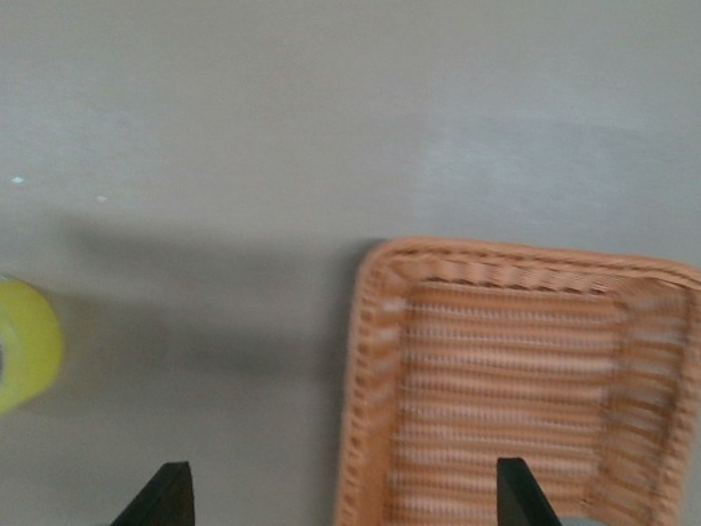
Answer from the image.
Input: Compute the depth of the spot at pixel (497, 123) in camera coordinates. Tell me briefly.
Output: Looks like 38 cm.
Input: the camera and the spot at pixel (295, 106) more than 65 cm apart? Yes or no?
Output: No
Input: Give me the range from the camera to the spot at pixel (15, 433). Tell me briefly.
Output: I'd estimate 44 cm.
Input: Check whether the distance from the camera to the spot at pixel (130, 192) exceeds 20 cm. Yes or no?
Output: Yes
